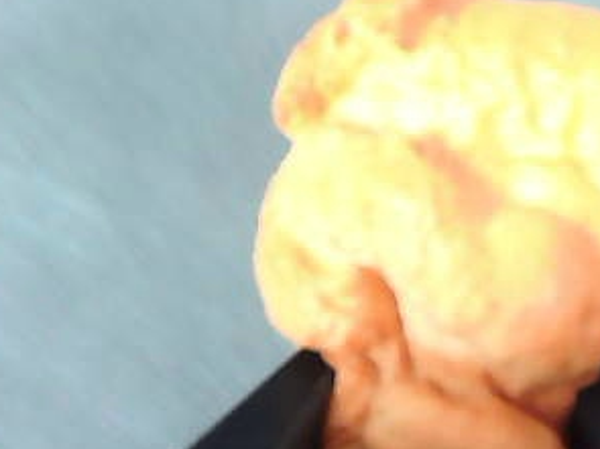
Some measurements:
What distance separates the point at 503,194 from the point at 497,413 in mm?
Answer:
21 mm
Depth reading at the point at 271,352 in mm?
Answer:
258 mm
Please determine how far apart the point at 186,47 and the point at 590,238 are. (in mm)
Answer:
228 mm
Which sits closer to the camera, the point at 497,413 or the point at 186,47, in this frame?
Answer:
the point at 497,413
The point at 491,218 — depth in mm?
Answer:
88 mm
